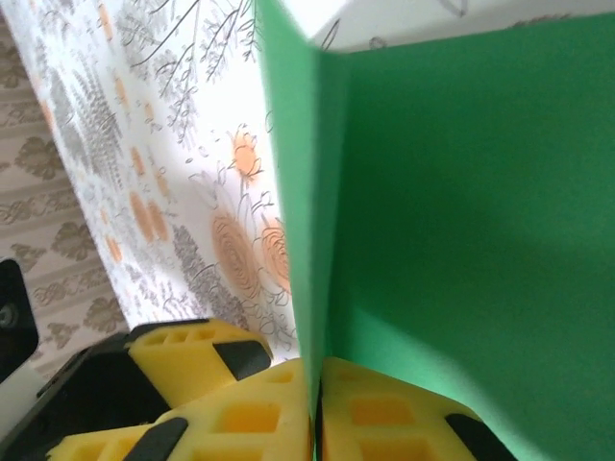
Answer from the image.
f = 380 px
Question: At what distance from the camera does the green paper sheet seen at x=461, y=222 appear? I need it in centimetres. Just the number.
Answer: 7.4

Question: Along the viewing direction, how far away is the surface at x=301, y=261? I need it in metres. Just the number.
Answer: 0.123

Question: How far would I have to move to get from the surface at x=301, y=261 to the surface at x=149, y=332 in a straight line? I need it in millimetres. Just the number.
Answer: 105

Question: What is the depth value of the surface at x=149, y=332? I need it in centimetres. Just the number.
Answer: 18.3

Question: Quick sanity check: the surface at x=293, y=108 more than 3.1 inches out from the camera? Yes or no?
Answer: Yes

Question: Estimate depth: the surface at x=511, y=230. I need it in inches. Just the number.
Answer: 2.6

